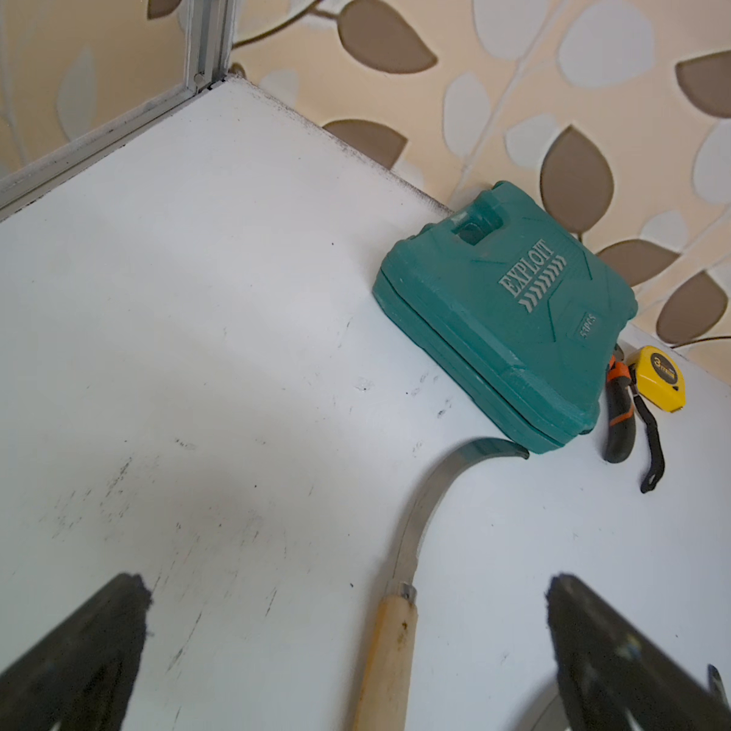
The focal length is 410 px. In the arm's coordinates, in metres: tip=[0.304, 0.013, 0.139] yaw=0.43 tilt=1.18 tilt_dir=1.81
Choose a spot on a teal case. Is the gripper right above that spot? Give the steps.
Teal case: at (501, 295)
Where the gripper would land: (234, 652)
Error right in the image ≈ 0.161 m
Error up in the image ≈ 0.222 m
Image right, in the arm's axes = (cos(yaw), sin(yaw)) = (cos(0.43), sin(0.43)) = (0.909, 0.417)
Image up, in the arm's axes = (-sin(yaw), cos(yaw)) = (-0.417, 0.909)
Move = error right * image right + error up * image up = 0.161 * (0.909, 0.417) + 0.222 * (-0.417, 0.909) = (0.054, 0.269) m
Goal = tip + move = (0.304, 0.013) + (0.054, 0.269) = (0.358, 0.282) m
Distance to move = sqrt(0.054^2 + 0.269^2) = 0.274 m
Lined up (within 0.02 m)? 0.274 >= 0.02, so no
